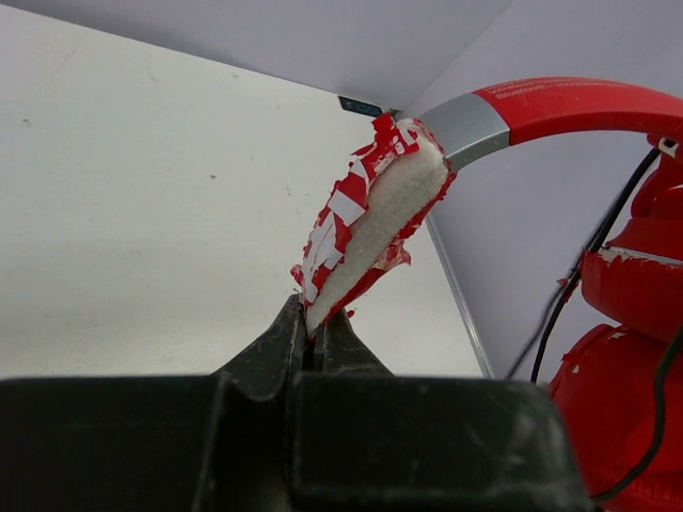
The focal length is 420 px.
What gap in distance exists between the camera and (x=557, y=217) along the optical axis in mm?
646

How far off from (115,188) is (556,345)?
0.659m

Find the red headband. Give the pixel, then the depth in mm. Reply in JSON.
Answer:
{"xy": [347, 219], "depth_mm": 101}

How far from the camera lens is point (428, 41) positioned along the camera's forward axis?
2.393 ft

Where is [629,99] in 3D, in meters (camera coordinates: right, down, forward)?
(0.068, -0.037, 0.096)

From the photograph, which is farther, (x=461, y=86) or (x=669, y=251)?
(x=461, y=86)

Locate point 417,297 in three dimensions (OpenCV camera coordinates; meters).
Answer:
(0.135, 0.059, 0.670)

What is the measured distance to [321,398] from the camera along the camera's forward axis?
1.44 inches

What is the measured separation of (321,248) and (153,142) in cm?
49.7

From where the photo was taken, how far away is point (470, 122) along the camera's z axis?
94 mm

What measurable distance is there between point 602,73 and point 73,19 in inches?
28.53

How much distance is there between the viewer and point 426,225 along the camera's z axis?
76.4 centimetres

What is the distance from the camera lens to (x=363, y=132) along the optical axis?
777 millimetres

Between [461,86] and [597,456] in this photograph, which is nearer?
[597,456]

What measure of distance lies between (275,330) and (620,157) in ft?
2.110

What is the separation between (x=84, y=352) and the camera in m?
0.392

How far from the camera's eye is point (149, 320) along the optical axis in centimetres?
43.6

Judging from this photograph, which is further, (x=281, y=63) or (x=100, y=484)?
(x=281, y=63)
